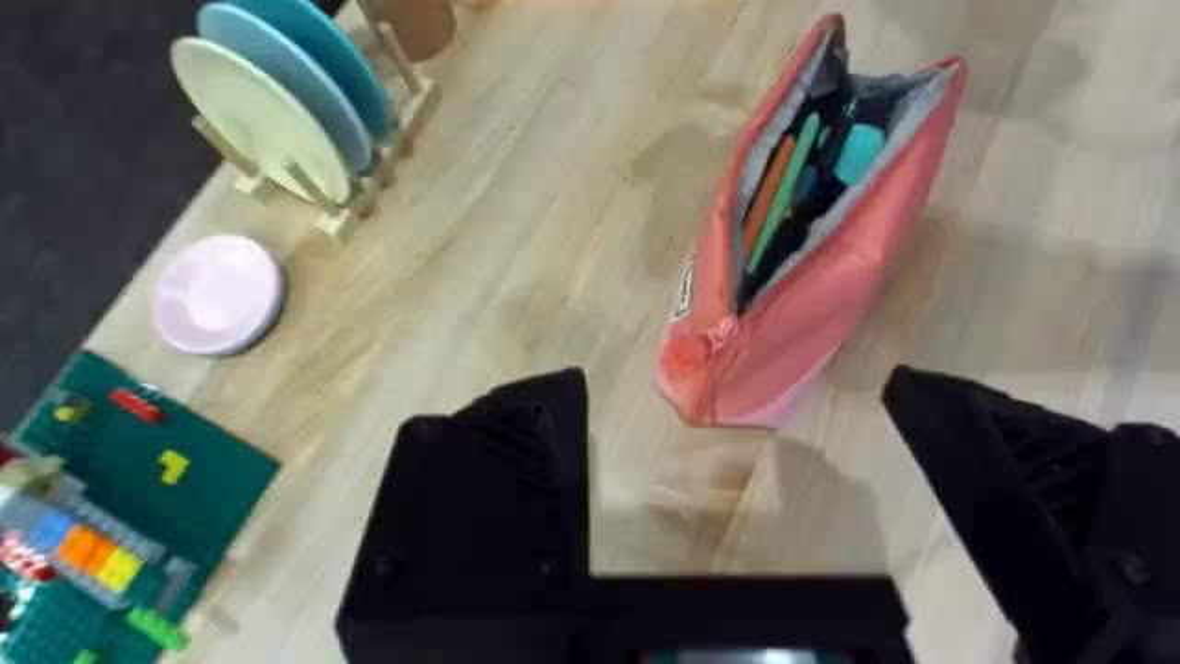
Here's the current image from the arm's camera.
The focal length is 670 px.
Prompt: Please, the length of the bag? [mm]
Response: 219 mm

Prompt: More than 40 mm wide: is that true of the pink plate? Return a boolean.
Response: True

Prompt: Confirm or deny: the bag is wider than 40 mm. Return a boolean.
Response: True

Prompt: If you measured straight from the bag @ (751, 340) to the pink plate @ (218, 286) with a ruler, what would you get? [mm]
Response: 331 mm

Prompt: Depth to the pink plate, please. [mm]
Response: 423 mm

